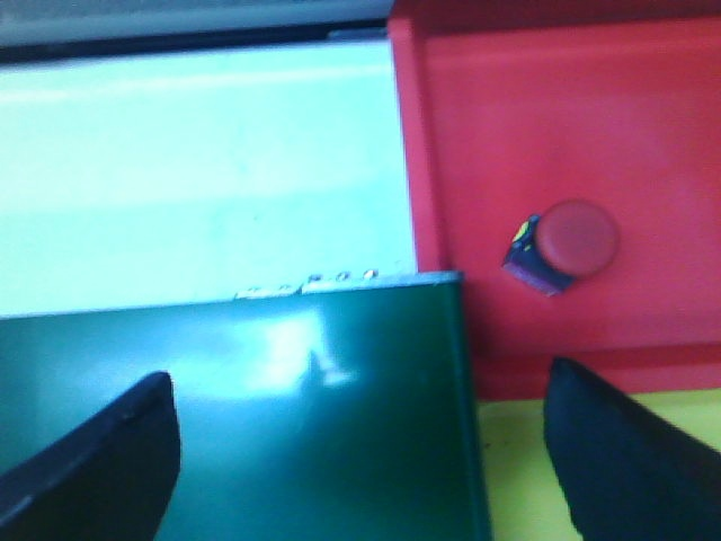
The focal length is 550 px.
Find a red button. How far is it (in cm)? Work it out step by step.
Pixel: (577, 233)
Endpoints: (540, 219), (614, 256)
Size in pixels = √((614 − 540)² + (256 − 219)²) = 83 px
Physical size ≈ 3.7 cm
Depth = focal length × physical size / size in pixels = 550 × 3.7 / 83 = 24.5 cm
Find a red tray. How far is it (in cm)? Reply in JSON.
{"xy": [536, 106], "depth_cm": 35.8}
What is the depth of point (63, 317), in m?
0.262
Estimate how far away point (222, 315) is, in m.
0.263
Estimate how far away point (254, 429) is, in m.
0.254
